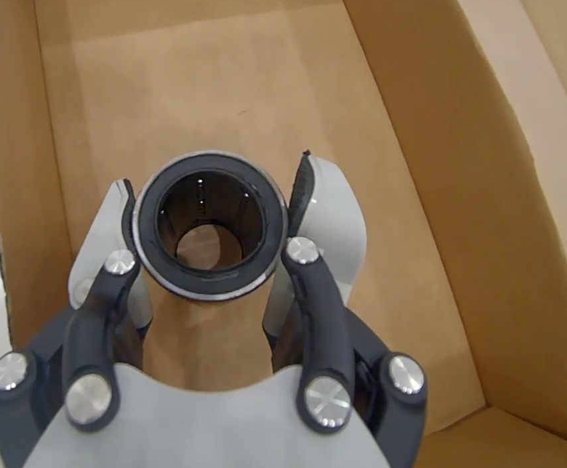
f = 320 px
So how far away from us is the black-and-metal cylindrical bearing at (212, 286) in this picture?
About 10.1 centimetres.
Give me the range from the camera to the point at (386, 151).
Close to 20.2 centimetres.
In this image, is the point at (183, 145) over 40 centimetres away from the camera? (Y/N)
N
